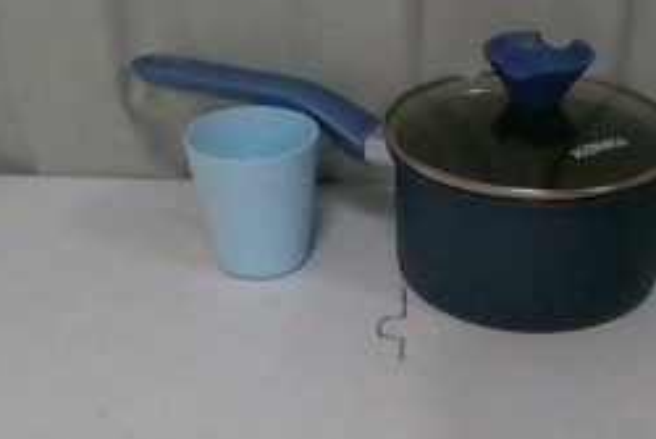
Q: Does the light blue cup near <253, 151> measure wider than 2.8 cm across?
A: yep
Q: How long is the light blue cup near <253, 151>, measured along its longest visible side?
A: 10.3 cm
